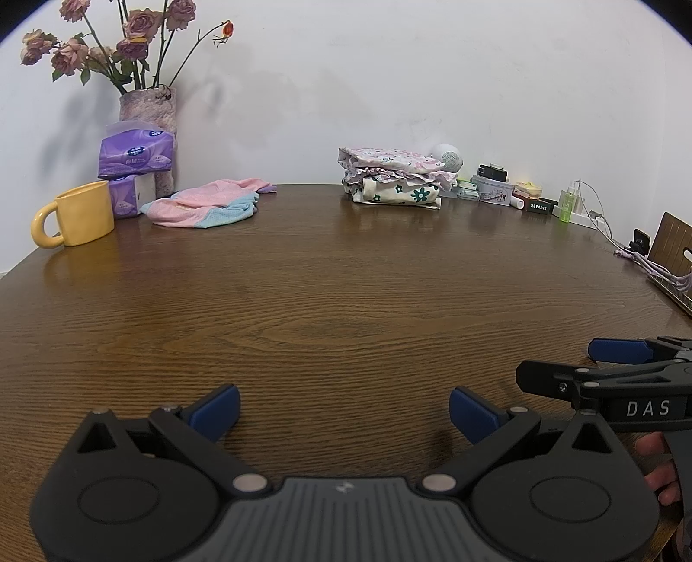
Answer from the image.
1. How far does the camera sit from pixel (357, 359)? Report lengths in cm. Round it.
20
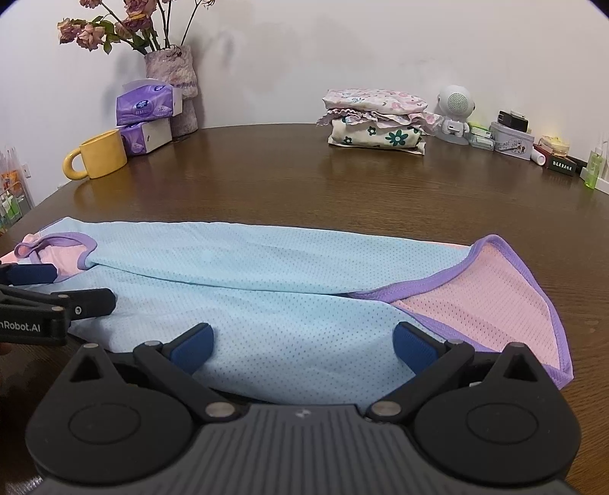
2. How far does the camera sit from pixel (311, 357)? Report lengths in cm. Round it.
14
